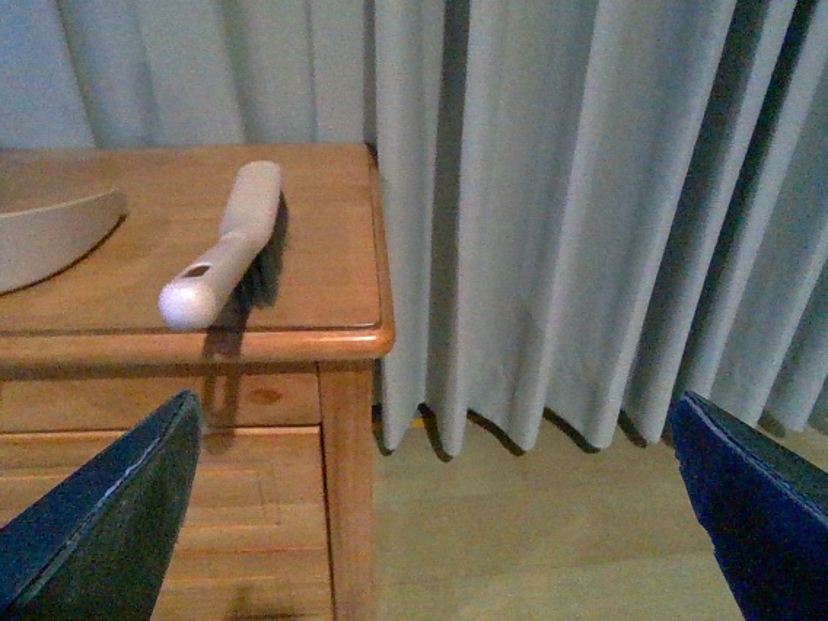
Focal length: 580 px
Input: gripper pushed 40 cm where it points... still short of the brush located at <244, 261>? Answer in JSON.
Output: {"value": false}
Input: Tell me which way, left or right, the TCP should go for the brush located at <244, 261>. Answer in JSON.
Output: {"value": "left"}
